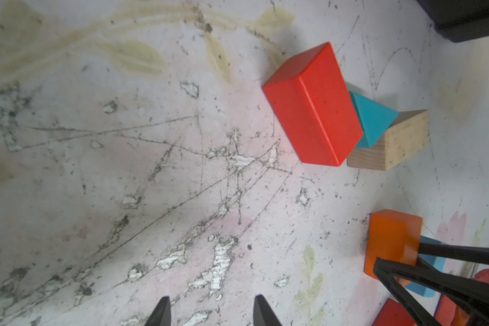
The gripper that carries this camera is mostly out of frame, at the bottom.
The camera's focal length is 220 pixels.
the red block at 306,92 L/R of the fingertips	right
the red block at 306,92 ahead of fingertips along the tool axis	2.3 inches
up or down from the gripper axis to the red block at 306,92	up
